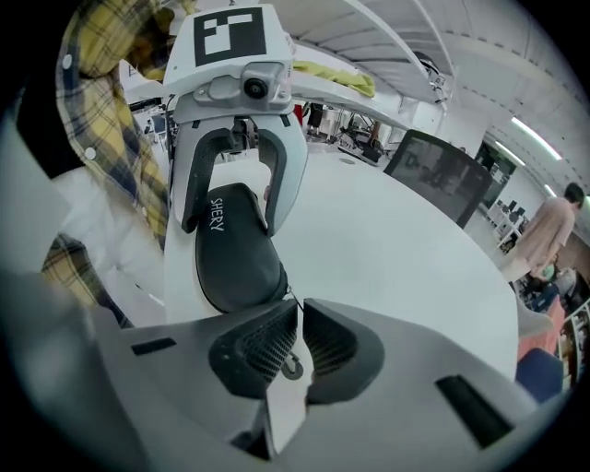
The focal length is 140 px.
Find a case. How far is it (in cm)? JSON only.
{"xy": [231, 249], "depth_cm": 9.3}
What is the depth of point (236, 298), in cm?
8.5
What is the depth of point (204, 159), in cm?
9.8
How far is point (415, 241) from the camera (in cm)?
21.3
